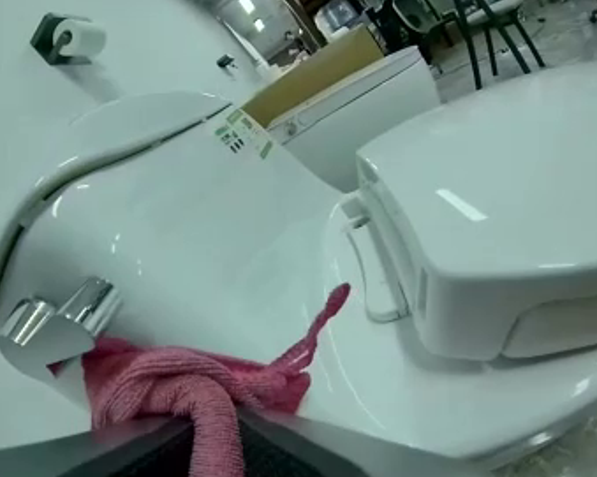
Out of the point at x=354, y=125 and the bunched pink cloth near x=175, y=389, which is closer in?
bunched pink cloth near x=175, y=389

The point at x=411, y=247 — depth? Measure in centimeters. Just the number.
18.2

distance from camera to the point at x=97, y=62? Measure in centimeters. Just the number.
58.5

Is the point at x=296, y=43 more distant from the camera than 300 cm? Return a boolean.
true

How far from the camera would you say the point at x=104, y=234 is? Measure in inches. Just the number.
3.5

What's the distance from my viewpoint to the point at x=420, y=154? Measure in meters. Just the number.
0.256

